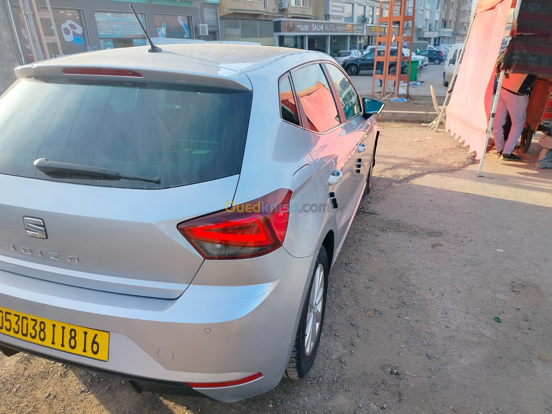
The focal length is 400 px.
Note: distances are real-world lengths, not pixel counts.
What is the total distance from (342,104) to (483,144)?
3.98 meters

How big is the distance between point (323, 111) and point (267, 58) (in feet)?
2.21

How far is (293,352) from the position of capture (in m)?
2.05

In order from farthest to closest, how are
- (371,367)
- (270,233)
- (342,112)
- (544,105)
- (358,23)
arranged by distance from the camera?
(358,23), (544,105), (342,112), (371,367), (270,233)

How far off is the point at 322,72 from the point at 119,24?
19.8m

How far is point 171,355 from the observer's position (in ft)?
5.23

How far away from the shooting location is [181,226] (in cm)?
154

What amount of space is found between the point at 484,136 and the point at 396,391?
526cm

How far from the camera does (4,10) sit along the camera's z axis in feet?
34.0

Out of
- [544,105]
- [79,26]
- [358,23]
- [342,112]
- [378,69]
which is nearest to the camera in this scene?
[342,112]

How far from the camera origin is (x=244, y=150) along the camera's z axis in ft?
5.59

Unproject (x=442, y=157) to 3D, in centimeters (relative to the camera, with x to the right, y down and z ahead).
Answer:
(294, -86, 694)

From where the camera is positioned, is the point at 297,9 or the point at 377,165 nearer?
the point at 377,165

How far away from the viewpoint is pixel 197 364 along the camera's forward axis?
1.61m

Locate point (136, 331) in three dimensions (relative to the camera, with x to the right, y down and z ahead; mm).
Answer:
(-556, 497, 1581)

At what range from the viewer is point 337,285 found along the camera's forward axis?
328cm

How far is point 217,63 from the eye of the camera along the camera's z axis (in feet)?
6.59

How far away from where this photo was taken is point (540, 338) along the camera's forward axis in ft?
8.77

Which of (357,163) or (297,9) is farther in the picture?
(297,9)

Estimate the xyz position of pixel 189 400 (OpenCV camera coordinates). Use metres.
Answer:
(-0.48, 1.08, 2.20)

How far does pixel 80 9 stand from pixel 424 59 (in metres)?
24.2

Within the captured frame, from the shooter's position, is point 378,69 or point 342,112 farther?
point 378,69

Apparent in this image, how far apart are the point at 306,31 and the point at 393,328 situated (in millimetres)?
36365
